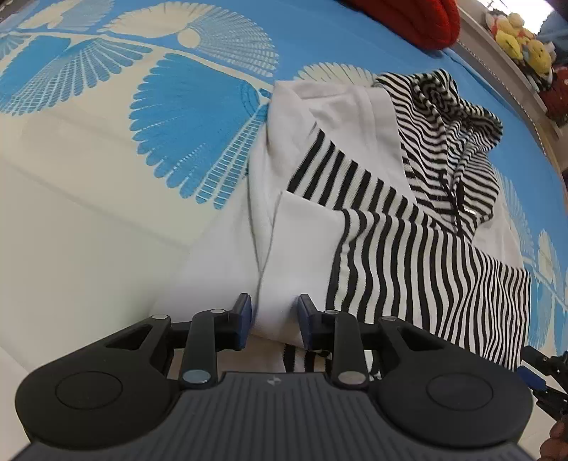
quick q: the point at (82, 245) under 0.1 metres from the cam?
Nope.

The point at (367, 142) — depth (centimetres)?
26.0

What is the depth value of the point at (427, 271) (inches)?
8.9

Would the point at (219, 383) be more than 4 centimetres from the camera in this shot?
Yep.

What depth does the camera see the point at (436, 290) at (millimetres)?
223

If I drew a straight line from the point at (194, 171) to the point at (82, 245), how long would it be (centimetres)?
11.0

